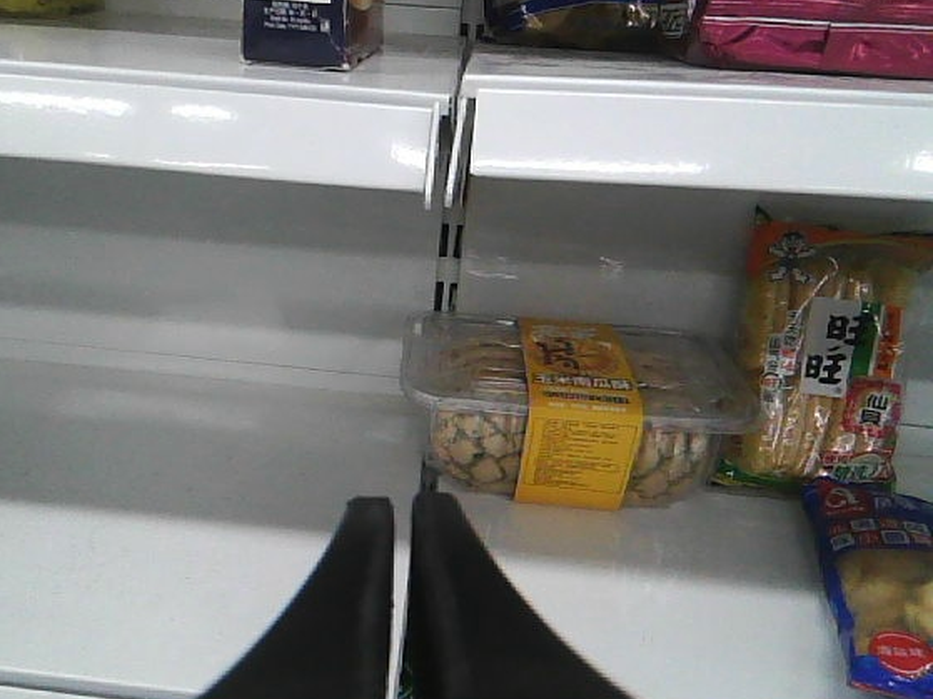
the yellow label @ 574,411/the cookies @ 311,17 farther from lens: yellow label
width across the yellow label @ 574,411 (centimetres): 7.2
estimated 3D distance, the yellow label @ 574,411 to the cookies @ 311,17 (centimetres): 30.4
